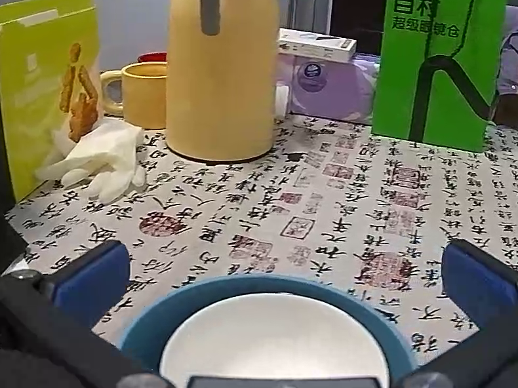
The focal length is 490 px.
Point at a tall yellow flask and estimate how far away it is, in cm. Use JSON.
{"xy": [225, 5], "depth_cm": 53.7}
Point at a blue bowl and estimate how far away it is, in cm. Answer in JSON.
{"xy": [152, 328], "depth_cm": 24.1}
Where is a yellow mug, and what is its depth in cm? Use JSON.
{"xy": [141, 105], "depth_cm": 68.1}
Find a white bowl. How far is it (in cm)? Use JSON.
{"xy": [250, 336], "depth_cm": 24.7}
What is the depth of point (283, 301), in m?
0.265
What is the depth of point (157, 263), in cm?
39.7
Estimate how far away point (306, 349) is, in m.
0.242
